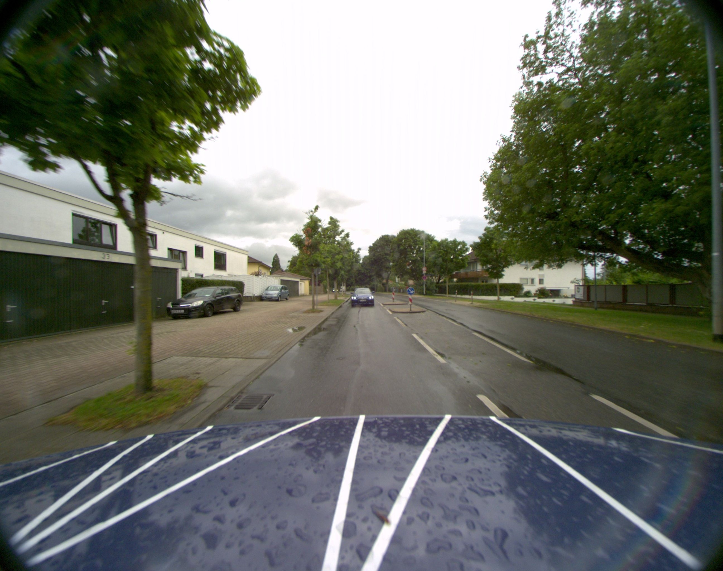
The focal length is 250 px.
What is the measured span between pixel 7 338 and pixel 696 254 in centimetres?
2694

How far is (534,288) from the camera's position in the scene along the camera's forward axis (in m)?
38.3

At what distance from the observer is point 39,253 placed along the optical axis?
25.0 feet

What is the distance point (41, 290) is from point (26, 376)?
5.20 m

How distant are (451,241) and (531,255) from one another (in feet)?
64.6

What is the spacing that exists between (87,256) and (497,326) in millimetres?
15203

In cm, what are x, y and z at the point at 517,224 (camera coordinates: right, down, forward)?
(975, -405, 1600)

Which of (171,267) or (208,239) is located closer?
(171,267)

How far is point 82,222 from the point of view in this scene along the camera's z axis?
17.2 m

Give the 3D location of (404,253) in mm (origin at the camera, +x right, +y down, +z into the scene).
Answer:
(7279, -6133, 44006)

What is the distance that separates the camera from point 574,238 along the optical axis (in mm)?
14280

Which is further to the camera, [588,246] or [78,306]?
[588,246]

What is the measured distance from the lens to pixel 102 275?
9.57 meters

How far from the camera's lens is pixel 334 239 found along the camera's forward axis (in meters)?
26.3

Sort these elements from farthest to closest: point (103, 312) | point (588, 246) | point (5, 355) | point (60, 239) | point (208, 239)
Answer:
point (208, 239) → point (60, 239) → point (588, 246) → point (103, 312) → point (5, 355)

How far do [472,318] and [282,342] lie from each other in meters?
9.11

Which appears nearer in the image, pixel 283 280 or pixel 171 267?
pixel 171 267

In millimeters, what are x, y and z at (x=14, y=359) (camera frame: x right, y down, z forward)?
(-7394, 1506, 5391)

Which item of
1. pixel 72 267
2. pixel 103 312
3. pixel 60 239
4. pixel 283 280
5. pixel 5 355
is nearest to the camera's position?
pixel 5 355

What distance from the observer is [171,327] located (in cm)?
964

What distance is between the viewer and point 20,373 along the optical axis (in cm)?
460

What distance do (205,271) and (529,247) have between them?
28501 mm

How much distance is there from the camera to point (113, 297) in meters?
9.92
